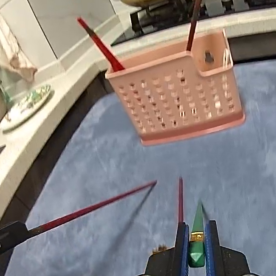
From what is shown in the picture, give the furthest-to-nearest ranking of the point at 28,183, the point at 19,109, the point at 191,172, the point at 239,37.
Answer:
the point at 19,109, the point at 239,37, the point at 28,183, the point at 191,172

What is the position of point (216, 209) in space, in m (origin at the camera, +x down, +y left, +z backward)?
(0.088, -0.095, -0.307)

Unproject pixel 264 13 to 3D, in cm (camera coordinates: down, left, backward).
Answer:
(-37.6, -34.3, -64.2)

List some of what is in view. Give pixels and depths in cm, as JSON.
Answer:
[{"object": "green chopstick", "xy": [196, 242], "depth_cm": 11.2}]

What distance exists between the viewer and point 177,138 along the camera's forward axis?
17.27 inches

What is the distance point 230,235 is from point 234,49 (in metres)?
0.597

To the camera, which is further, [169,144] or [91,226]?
[169,144]

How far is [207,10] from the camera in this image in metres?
0.830

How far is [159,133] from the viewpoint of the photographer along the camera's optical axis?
1.461 feet

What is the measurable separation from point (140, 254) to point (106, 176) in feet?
0.569

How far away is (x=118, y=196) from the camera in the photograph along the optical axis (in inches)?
15.78

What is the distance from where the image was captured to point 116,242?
1.106ft

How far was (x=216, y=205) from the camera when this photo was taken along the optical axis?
310 mm

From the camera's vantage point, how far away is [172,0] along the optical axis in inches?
37.03

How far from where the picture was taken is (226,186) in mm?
324

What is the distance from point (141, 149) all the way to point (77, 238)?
0.612 ft

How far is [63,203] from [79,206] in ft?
0.146

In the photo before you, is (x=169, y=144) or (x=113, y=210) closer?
(x=113, y=210)
